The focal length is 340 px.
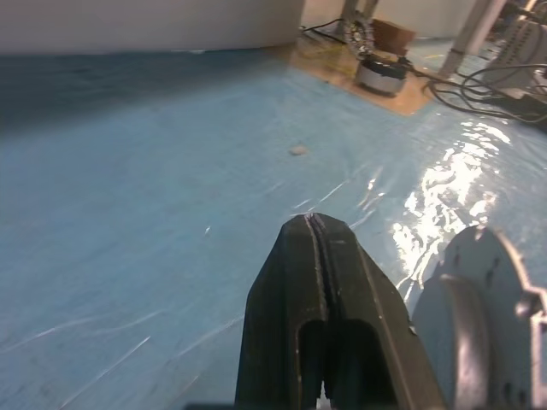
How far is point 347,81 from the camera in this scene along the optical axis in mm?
615

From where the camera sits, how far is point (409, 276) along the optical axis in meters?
0.242

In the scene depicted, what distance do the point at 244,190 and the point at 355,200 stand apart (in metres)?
0.101

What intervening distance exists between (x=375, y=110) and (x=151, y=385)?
0.482 meters

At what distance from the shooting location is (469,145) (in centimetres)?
47.8

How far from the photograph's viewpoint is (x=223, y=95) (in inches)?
17.48

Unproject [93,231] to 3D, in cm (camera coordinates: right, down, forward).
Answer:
(-11.9, 1.7, 21.8)

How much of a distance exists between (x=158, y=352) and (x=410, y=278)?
0.172 meters

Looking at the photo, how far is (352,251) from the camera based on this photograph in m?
0.075

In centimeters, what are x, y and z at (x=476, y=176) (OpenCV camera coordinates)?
(23.9, -3.5, 40.2)

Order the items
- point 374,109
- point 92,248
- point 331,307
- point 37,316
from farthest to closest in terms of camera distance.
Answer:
1. point 374,109
2. point 92,248
3. point 37,316
4. point 331,307

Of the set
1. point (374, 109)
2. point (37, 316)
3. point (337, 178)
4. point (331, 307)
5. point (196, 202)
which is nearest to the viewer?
point (331, 307)

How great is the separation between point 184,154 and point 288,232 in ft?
0.837

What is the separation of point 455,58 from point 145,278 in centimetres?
94.6

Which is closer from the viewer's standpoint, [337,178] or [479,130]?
[337,178]

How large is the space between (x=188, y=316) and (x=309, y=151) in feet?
0.760

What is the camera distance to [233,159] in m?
0.322

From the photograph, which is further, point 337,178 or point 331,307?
point 337,178

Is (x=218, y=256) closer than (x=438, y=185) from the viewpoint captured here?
Yes

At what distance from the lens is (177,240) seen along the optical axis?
0.226 metres

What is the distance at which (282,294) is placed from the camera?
0.065m

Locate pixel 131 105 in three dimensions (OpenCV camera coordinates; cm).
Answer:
(-16.1, -11.2, 37.2)

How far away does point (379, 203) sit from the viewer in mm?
309
